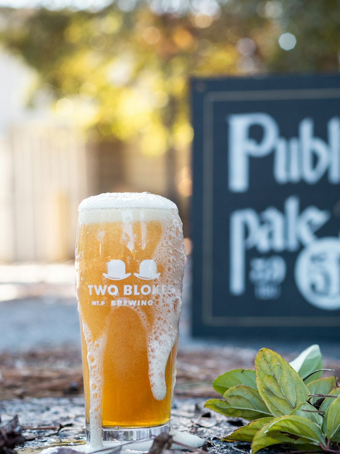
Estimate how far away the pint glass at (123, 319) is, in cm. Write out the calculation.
Edge pixels: (129, 192), (129, 440)
Actual size ~ 15.0 cm
Size in pixels = 440 - 192 = 248 px
Focal length ~ 1040 px
Depth = focal length * actual size / size in pixels = 1040 * 15.0 / 248 = 62.9 cm
